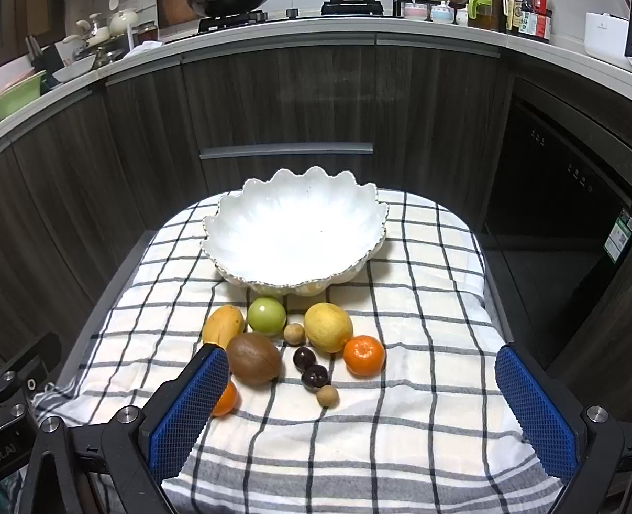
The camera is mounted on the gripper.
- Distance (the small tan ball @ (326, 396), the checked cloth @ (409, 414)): 9.1 centimeters
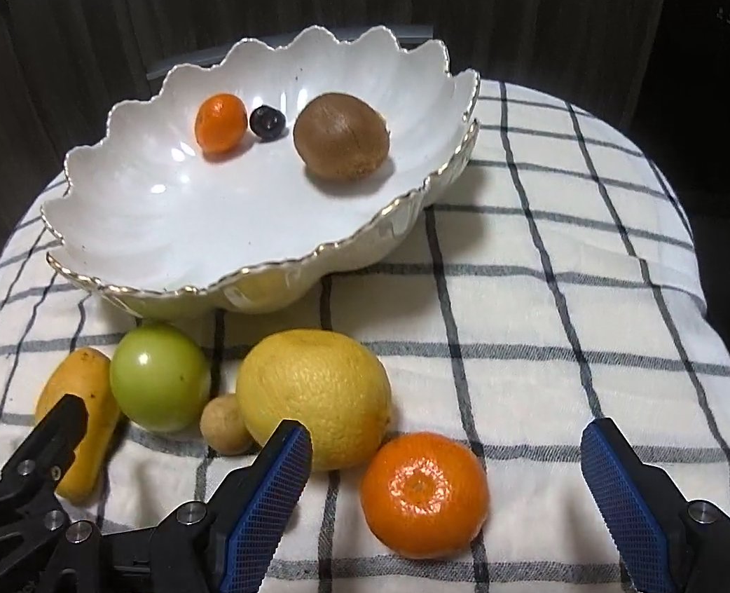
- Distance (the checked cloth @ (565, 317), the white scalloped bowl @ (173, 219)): 26.2 centimeters
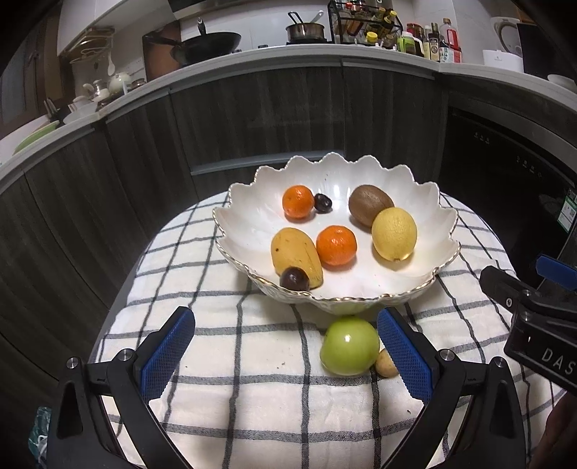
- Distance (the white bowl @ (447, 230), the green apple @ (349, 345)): 16.8 centimeters
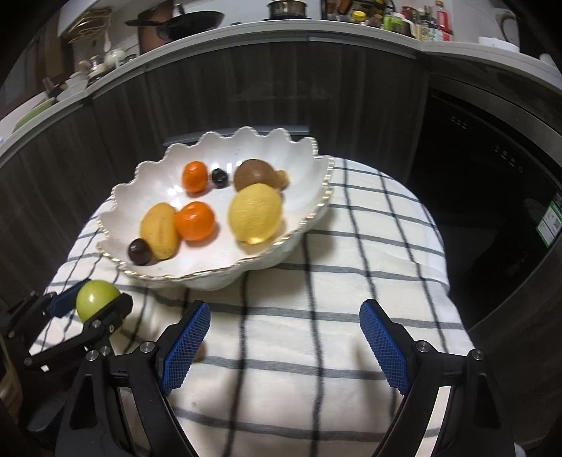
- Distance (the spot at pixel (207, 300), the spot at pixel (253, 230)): 8.0 centimeters
